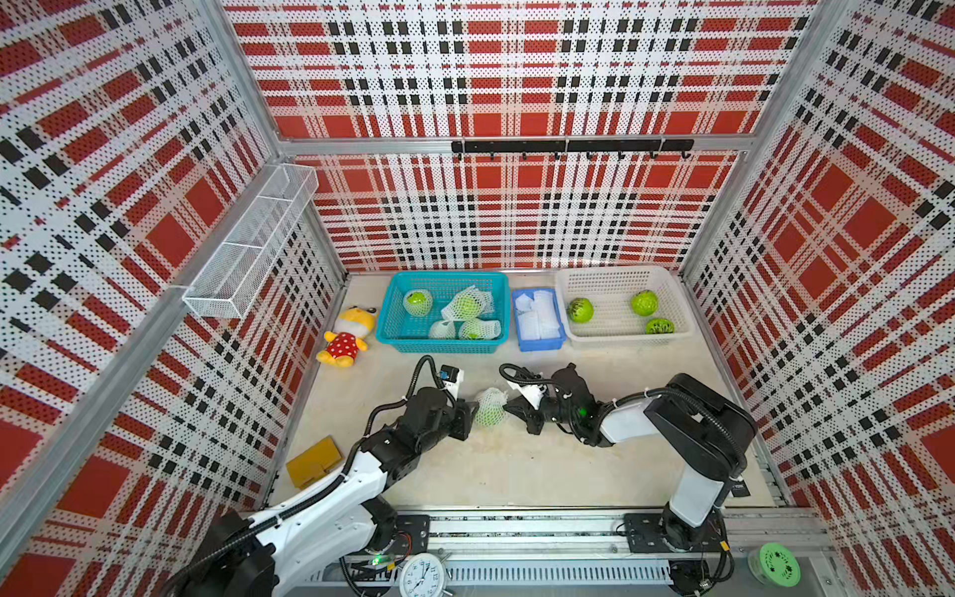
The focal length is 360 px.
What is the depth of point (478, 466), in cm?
84.1
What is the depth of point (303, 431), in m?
0.91
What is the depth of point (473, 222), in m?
1.14
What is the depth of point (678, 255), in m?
1.22
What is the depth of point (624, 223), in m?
1.15
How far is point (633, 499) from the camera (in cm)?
80.3
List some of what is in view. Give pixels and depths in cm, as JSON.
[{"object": "yellow red plush toy", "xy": [356, 323], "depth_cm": 103.4}, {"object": "teal plastic basket", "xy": [448, 312], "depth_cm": 99.7}]
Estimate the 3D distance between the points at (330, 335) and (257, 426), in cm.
27.4
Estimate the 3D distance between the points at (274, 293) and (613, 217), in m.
0.98
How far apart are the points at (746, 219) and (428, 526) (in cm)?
109.2
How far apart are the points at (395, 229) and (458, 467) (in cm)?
73.0
